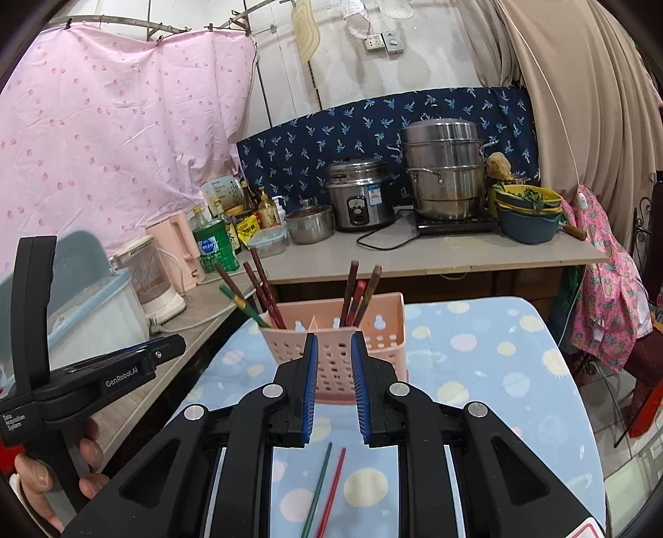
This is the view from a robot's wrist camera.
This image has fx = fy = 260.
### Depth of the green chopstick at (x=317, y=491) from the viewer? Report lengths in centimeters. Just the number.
22.9

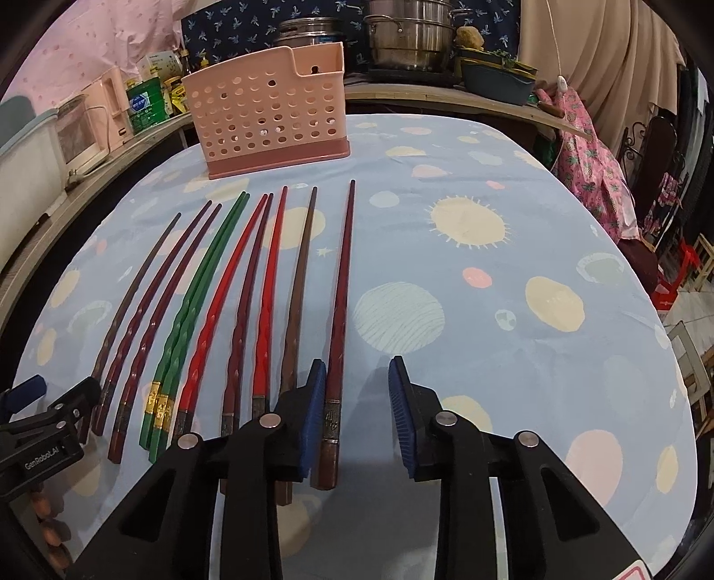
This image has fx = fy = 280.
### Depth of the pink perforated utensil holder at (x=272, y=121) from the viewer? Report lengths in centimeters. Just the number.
25.0

